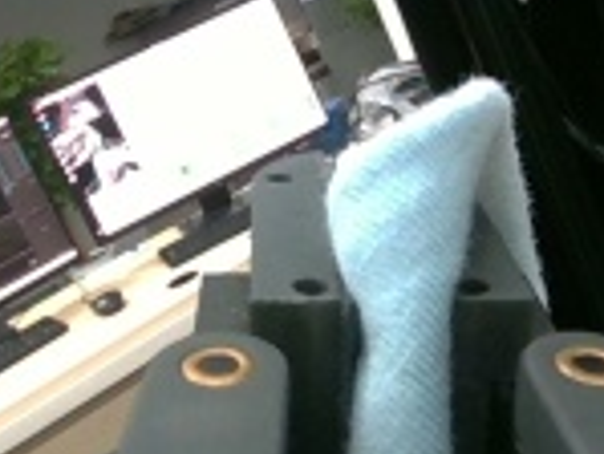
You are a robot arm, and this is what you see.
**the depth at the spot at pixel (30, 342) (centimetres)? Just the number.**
175

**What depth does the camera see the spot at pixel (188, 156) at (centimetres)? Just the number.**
203

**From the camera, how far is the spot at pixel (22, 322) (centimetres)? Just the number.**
195

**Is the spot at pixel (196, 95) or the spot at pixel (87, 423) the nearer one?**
spot at pixel (87, 423)

